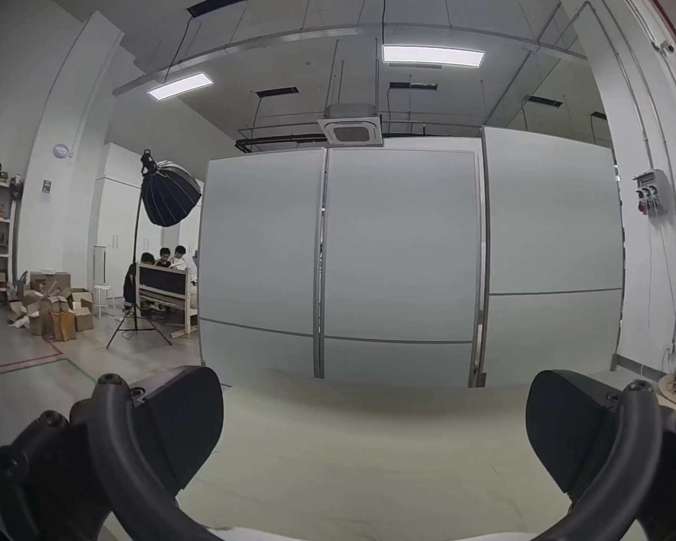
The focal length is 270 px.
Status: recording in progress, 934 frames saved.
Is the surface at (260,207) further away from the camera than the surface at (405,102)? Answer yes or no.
no

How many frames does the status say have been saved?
The status says 934 frames have been saved.

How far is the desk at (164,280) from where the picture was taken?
That's 3.44 meters.

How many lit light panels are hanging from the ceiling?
Two lit light panels are visible.

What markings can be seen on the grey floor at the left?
There are red and green lines on the floor.

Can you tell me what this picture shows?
It shows a high-ceilinged indoor workspace with tall pale partition panels behind a light surface, black gripper parts in the foreground, and people, cardboard boxes and a studio light off to the left.

